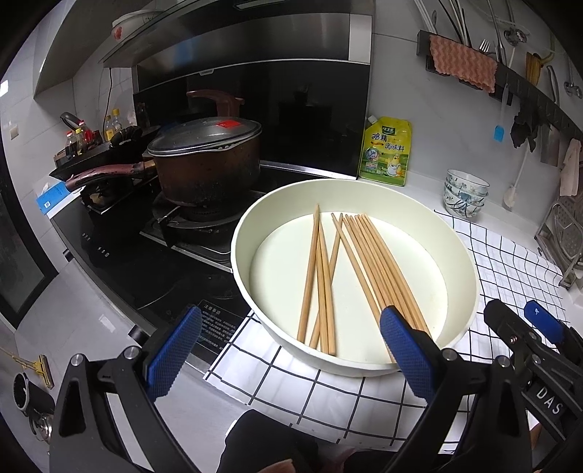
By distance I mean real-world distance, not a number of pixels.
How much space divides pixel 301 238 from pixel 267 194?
78 mm

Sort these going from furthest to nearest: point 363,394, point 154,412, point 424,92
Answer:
point 424,92 → point 363,394 → point 154,412

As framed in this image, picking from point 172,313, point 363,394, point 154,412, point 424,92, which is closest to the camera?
point 154,412

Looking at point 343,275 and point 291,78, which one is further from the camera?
point 291,78

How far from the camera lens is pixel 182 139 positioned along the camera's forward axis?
0.851 ft

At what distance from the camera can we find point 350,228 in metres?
0.33

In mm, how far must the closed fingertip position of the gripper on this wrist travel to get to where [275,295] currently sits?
116

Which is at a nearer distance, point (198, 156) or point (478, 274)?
point (198, 156)

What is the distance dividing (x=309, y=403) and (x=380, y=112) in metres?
0.61

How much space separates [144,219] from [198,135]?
25.2 centimetres

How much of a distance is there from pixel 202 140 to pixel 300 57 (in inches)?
13.69

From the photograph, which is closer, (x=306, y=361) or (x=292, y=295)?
(x=306, y=361)

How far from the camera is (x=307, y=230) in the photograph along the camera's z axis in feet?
1.09

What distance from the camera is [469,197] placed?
367 millimetres

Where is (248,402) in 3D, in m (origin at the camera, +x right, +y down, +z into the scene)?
(-0.040, 0.146, 0.165)

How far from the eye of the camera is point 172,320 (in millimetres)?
227

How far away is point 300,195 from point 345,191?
7.6 cm

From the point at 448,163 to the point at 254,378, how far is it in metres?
0.64

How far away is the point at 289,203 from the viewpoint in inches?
13.00

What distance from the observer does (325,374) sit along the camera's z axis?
0.19 m

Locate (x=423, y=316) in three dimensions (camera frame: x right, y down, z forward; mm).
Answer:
(155, 85, 219)

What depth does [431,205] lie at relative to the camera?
0.46 metres

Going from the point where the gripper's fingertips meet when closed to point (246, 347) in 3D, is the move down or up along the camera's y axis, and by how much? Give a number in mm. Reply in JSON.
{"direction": "down", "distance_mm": 73}

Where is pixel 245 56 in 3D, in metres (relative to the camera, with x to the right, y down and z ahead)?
(-0.117, -0.483, 0.415)

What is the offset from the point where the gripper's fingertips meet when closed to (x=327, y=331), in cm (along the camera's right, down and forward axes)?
(3.4, 4.7, 6.7)

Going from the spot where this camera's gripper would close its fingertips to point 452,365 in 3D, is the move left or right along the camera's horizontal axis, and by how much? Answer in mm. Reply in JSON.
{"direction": "right", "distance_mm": 57}

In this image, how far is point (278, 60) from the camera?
402 mm
